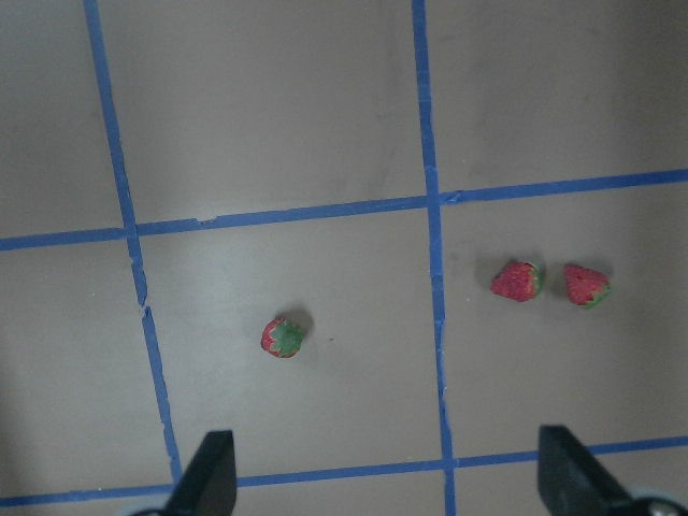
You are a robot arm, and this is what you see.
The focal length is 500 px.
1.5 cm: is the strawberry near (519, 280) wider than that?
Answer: Yep
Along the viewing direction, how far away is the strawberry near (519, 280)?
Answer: 39 cm.
